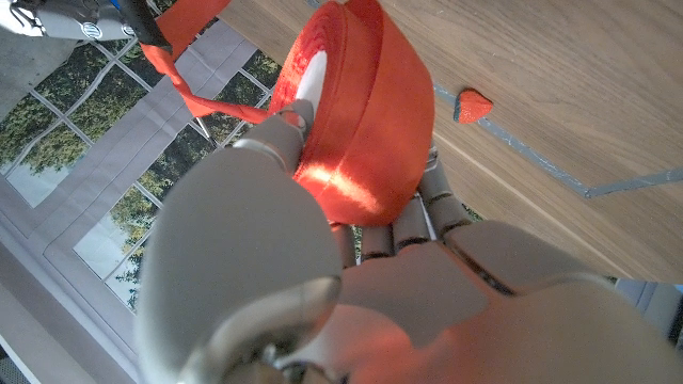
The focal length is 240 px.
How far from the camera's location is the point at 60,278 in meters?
0.56

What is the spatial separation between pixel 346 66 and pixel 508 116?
0.36 metres

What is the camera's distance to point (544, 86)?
11.27 inches

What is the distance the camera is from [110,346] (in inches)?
21.02

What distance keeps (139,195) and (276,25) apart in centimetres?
51.7

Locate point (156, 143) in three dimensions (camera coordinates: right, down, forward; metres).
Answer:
(-0.481, -0.135, 0.634)

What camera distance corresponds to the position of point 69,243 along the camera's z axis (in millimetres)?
580

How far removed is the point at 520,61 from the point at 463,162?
0.24 meters

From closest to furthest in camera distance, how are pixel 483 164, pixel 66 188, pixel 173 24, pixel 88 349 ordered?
pixel 173 24
pixel 483 164
pixel 88 349
pixel 66 188

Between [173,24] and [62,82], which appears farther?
[62,82]

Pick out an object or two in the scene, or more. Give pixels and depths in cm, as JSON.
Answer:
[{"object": "small red toy strawberry", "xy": [472, 106], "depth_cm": 34.3}, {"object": "spool", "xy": [358, 101], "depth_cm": 9.5}]

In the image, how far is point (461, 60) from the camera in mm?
328

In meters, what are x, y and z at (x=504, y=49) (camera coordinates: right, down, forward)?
(0.200, -0.163, 0.283)

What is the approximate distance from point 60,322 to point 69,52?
677 millimetres

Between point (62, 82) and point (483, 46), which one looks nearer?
point (483, 46)

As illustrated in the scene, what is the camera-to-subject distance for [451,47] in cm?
32.2

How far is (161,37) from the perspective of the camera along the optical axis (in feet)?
0.85

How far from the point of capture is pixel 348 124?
0.311ft
